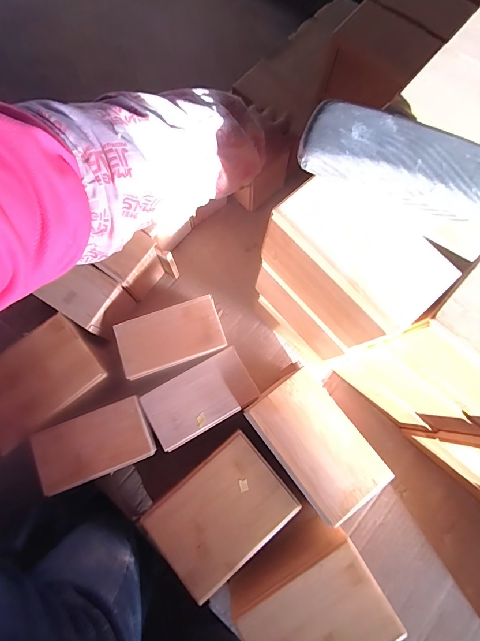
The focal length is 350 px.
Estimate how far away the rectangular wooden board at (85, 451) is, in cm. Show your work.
Edges: (36, 467), (147, 424)
Physical size ~ 15.4 cm
Size in the image = sqrt((147 - 36)**2 + (467 - 424)**2) = 119 px
Distance = focal length * physical size / size in the image = 350 * 15.4 / 119 = 45.3 cm
